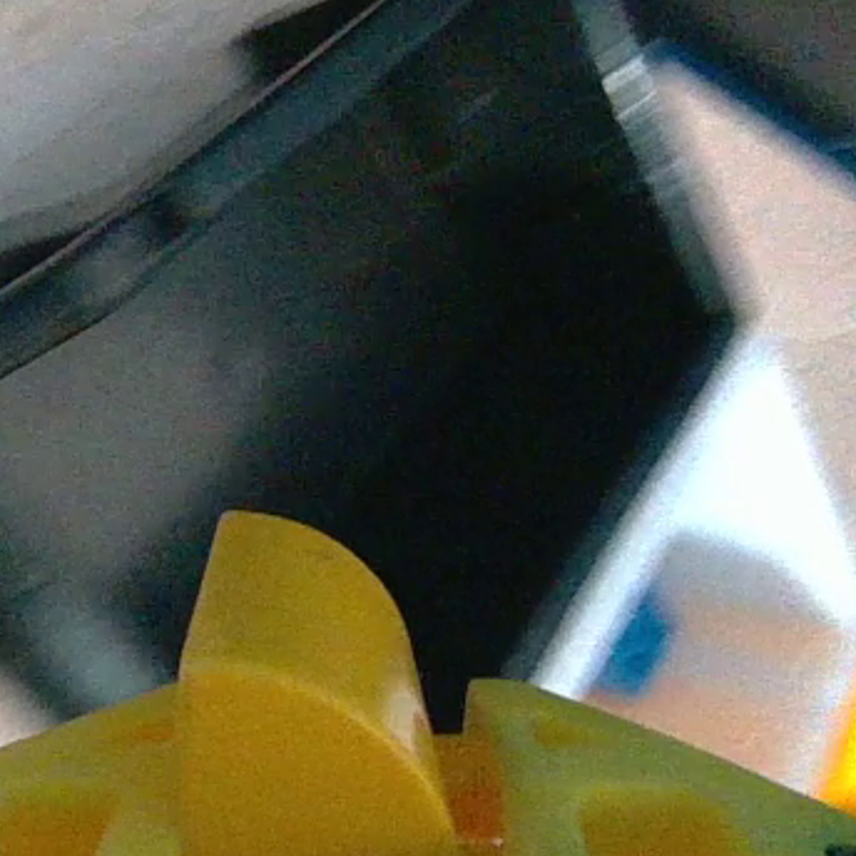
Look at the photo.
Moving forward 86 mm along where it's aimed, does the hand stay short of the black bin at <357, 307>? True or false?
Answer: true
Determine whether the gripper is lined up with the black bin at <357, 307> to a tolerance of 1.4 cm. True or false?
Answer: false
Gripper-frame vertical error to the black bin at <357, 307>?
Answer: down by 27 mm
